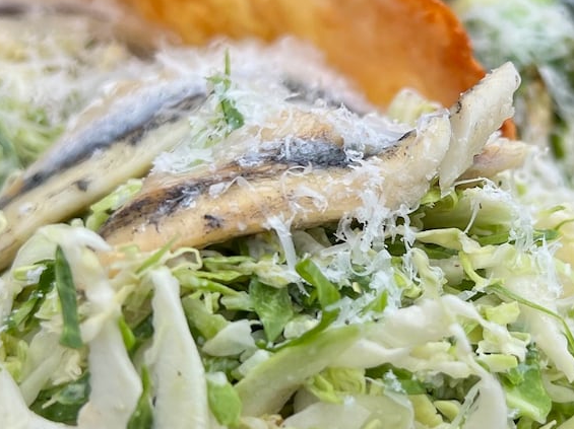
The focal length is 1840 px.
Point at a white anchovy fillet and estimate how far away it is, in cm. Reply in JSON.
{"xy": [316, 177], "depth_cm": 26.9}
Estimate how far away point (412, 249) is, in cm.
27.1
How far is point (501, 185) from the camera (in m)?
0.283
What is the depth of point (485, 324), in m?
0.265
